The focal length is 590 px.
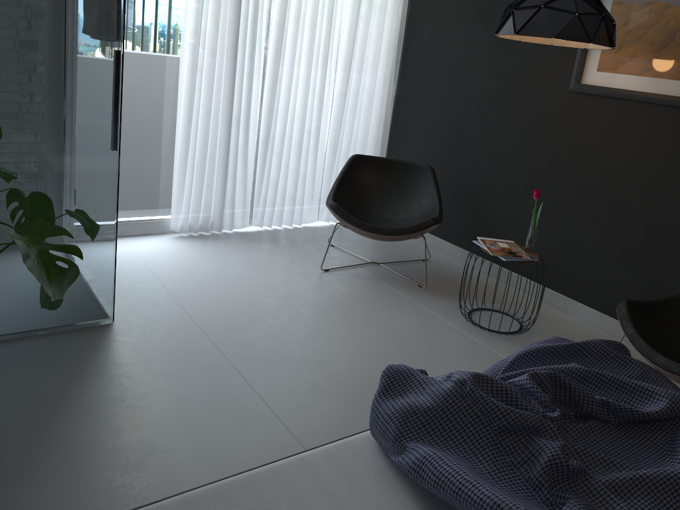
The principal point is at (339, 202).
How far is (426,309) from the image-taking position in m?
3.43

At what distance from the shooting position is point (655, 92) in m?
3.15

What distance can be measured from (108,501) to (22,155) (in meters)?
1.39

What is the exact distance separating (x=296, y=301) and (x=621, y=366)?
1920 mm

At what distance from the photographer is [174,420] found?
2.17m

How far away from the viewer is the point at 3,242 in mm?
2439

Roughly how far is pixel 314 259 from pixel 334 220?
36.0 inches

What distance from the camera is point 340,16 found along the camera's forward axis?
14.3 feet

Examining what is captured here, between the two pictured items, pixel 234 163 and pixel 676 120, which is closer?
pixel 676 120

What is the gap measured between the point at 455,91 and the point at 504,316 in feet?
5.64

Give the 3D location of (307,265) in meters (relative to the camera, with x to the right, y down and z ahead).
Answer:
(-0.22, 0.41, 3.88)

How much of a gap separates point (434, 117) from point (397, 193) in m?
0.73

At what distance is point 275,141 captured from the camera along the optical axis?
4383mm

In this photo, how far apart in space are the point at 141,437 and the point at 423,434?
115 cm

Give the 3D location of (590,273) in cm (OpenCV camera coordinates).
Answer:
(150, 42, 351)

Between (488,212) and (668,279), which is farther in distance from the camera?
(488,212)

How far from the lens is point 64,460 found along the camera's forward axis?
190 centimetres

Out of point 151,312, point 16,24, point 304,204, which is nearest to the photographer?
point 16,24

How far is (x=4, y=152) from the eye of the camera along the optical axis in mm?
2348

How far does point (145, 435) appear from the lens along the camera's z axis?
6.77 feet

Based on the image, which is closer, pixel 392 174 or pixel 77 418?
pixel 77 418

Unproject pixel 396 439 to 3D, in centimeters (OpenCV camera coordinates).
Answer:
(13, 55, 136)

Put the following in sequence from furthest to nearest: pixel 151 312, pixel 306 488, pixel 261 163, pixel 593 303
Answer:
pixel 261 163, pixel 593 303, pixel 151 312, pixel 306 488
